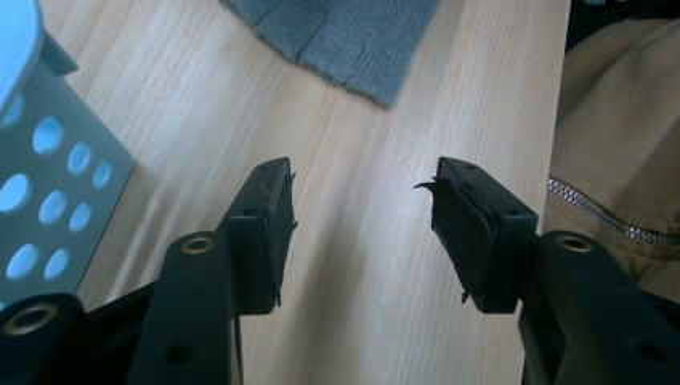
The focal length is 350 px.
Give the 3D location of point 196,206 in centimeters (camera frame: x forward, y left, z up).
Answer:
(13.7, 5.7, -0.5)

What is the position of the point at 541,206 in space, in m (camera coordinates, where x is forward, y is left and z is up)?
(0.166, -0.096, -0.006)

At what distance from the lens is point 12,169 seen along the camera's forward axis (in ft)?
0.248

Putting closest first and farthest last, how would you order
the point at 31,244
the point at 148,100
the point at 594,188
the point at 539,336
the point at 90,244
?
the point at 539,336
the point at 31,244
the point at 90,244
the point at 148,100
the point at 594,188

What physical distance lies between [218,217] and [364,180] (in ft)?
0.204

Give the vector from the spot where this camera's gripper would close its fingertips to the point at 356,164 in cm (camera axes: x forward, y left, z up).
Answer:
(4.6, -0.3, 0.8)

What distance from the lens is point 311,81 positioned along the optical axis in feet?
0.523

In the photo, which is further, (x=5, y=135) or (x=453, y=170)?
(x=453, y=170)

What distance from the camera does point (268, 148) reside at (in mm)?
148

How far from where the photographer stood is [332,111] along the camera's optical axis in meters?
0.157

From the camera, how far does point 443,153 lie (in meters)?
0.163

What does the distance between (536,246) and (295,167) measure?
98 millimetres

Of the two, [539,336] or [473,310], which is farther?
[473,310]

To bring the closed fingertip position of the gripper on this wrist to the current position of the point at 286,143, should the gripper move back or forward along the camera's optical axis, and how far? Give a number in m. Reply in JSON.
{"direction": "forward", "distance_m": 0.042}

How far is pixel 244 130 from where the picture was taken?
14.8cm

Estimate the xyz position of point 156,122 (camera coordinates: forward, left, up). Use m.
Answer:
(0.142, 0.075, 0.029)

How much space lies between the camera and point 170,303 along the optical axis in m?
0.058

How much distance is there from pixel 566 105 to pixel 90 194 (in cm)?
26.4

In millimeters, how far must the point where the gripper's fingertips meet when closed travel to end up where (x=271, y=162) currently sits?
26

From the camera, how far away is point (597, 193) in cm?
19.4

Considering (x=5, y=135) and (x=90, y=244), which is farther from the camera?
(x=90, y=244)

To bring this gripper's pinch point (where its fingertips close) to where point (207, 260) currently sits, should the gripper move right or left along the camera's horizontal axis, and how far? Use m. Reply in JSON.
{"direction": "left", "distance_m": 0.031}

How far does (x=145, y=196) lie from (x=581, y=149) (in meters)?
0.229

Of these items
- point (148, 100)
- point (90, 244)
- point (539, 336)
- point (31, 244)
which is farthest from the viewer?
point (148, 100)

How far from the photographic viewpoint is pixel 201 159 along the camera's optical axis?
141 mm

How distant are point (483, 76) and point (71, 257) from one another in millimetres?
191
